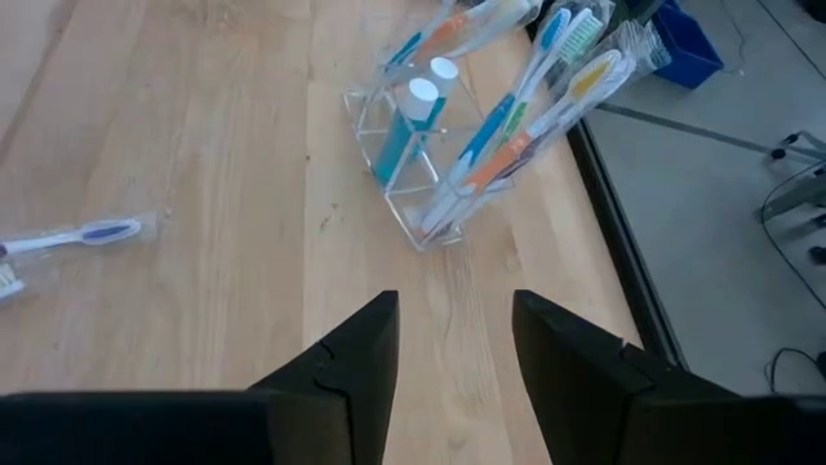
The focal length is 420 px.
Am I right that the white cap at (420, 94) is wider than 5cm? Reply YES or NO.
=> NO
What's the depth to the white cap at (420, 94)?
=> 29cm
